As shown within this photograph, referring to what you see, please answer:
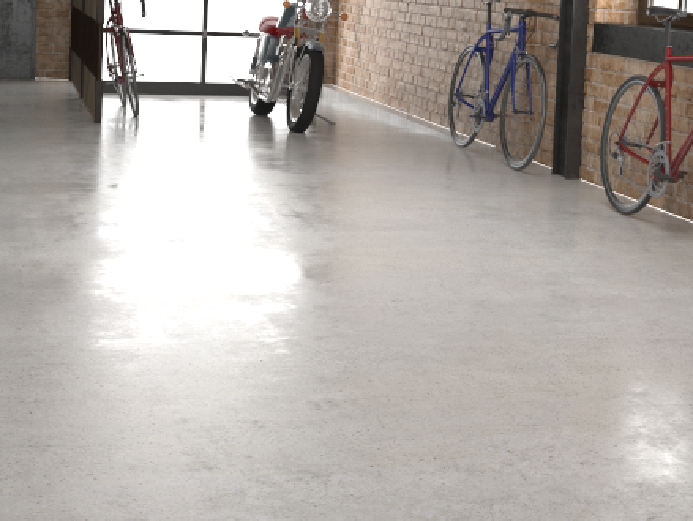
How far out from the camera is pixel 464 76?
9.99 m

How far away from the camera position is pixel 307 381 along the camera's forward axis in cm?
396

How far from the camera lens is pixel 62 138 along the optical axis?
9.06m

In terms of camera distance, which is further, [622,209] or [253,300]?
[622,209]

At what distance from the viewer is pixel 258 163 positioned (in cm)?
823

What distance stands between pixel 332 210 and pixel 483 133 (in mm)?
3158

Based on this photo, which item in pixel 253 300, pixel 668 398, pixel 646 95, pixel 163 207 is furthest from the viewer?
pixel 646 95

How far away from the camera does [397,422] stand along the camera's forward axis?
362 cm

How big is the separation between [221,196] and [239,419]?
348cm

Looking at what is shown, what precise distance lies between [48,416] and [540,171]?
513 cm

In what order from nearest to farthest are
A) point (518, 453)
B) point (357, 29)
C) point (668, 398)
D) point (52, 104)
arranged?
1. point (518, 453)
2. point (668, 398)
3. point (52, 104)
4. point (357, 29)

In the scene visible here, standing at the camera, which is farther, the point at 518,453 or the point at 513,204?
the point at 513,204

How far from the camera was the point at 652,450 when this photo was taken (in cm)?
344

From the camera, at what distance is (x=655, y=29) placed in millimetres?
7035

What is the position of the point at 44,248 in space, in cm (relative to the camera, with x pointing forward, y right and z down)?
(564, -117, -6)

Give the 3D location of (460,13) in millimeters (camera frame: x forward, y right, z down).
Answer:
(10081, 821, -1797)

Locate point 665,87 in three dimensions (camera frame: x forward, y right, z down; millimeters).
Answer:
(6463, 1502, -807)

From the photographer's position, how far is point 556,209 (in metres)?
6.96

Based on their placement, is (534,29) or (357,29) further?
(357,29)

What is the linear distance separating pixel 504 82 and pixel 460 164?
24.3 inches

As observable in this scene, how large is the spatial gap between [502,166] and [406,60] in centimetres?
323

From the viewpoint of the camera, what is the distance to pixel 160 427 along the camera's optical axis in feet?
11.7

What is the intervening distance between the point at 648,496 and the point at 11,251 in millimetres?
3161
